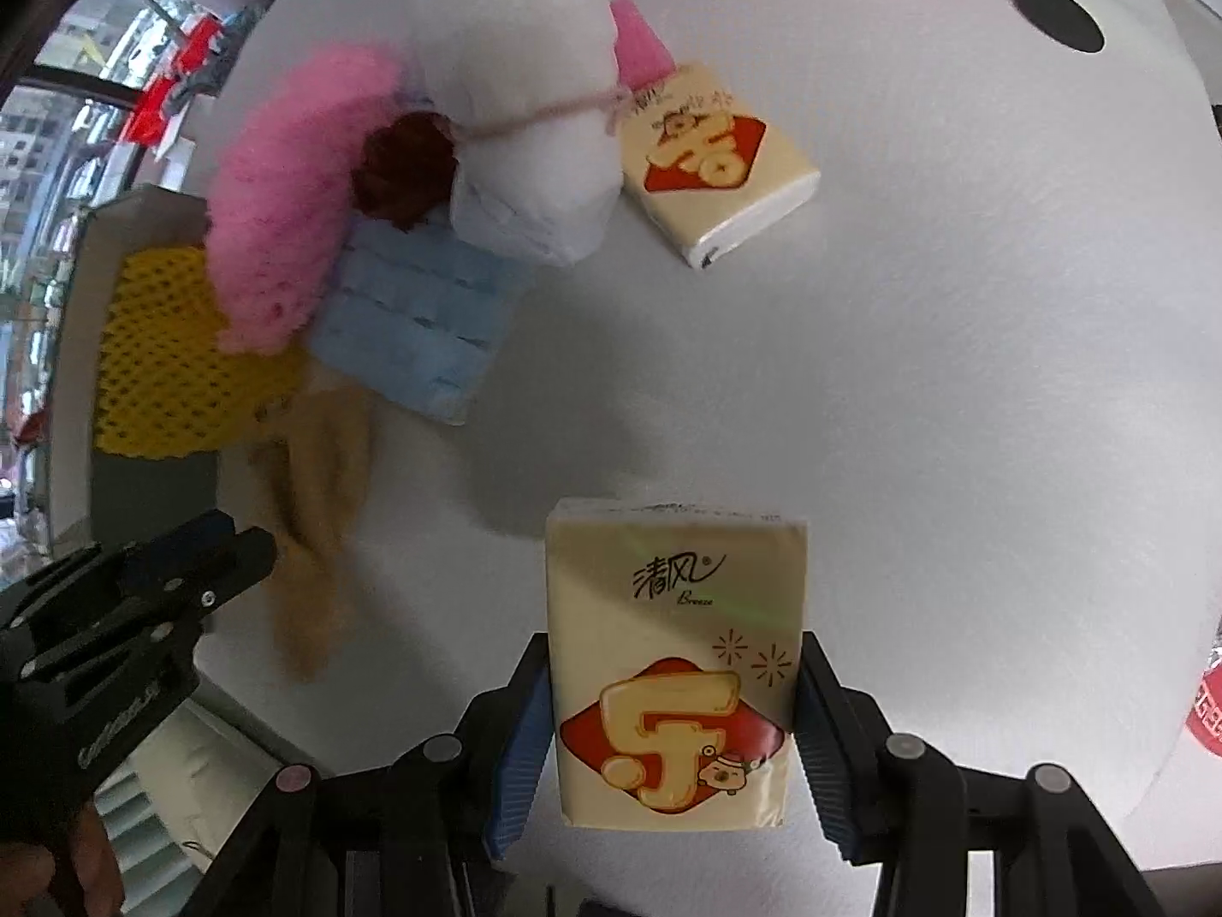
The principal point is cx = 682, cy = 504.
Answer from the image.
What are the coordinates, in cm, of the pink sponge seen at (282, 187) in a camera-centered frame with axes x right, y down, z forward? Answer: (-16.3, -13.7, 14.3)
